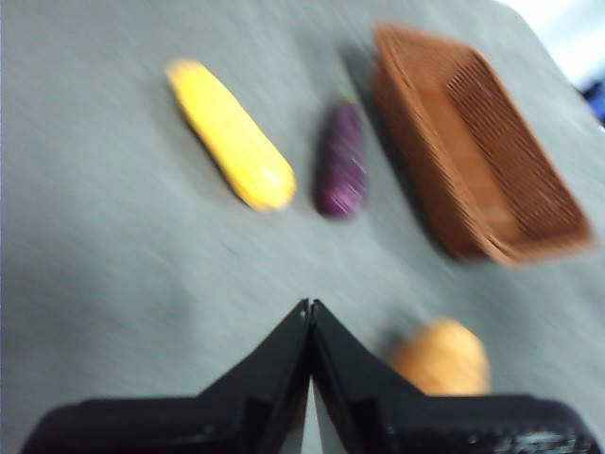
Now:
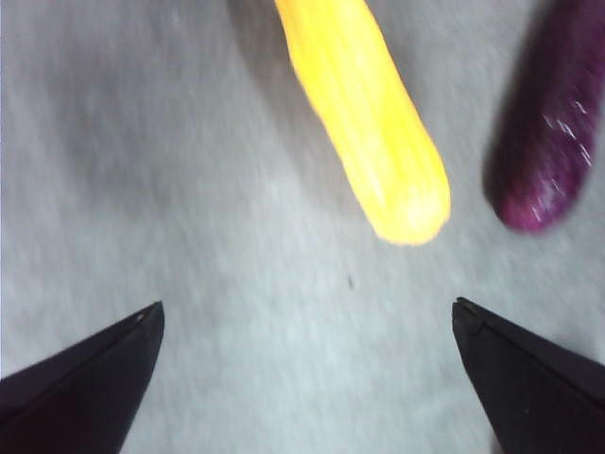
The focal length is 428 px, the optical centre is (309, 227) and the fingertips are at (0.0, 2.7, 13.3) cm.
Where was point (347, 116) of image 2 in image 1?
[222, 130]
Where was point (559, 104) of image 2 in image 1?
[342, 147]
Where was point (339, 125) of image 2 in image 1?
[218, 136]
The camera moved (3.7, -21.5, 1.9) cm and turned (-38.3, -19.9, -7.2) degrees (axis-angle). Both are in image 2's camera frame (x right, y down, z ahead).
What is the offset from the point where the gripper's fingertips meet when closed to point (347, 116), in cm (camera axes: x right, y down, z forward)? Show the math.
Same point in image 1: (222, 130)
Lens distortion: small
Corrected for the turn = (222, 130) rotated by (38.3, 19.9, 7.2) degrees = (419, -310)
Parallax in y = -310 - 116 = -426 px
Pixels from centre = -310 - 227 = -537 px
Depth = (focal length * move down - pixels from centre * move ahead) / parallax = (428 * (-21.5) - (-537) * 1.9) / (-426) = (-9202 - (-1020.3)) / (-426) = -8181.7 / (-426) = 19.2 cm
Right of the camera = (x - centre x) * depth / focal length = (347 - 309) * 19.2 / 428 = 1.7 cm
Down from the camera = (y - centre y) * depth / focal length = (116 - 227) * 19.2 / 428 = -5.0 cm
From the fingertips = (right, down, depth) - fingertips = (1.7, -5.0, 19.2) - (0.0, 2.7, 13.3) = (1.7, -7.7, 5.9) cm
If I closed now, would that point be between the fingertips? no
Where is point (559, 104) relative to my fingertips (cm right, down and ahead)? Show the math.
Same point in image 1: (342, 147)
Lens distortion: small
Corrected for the turn = (342, 147) rotated by (38.3, 19.9, 7.2) degrees = (618, -289)
Parallax in y = -289 - 104 = -393 px
Pixels from centre = -289 - 227 = -516 px
Depth = (focal length * move down - pixels from centre * move ahead) / parallax = (428 * (-21.5) - (-516) * 1.9) / (-393) = (-9202 - (-980.4)) / (-393) = -8221.6 / (-393) = 20.9 cm
Right of the camera = (x - centre x) * depth / focal length = (559 - 309) * 20.9 / 428 = 12.2 cm
Down from the camera = (y - centre y) * depth / focal length = (104 - 227) * 20.9 / 428 = -6.0 cm
From the fingertips = (right, down, depth) - fingertips = (12.2, -6.0, 20.9) - (0.0, 2.7, 13.3) = (12.2, -8.7, 7.6) cm
If I closed now, would that point be between the fingertips? no
